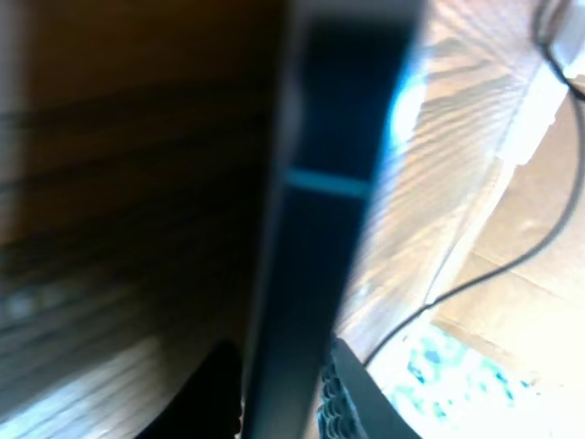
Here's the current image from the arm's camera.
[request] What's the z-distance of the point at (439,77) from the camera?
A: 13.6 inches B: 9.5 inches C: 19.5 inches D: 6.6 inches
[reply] D
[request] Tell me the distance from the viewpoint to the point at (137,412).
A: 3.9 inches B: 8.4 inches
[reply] A
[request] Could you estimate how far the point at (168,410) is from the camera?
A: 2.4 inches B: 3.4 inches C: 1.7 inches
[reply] A
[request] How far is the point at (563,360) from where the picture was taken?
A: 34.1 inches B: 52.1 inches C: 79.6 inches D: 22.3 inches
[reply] A
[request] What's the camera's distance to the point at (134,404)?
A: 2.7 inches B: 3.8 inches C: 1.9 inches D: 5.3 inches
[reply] B
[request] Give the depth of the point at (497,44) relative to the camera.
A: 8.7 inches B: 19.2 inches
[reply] A
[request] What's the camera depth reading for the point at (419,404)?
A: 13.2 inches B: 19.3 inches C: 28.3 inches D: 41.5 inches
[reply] D
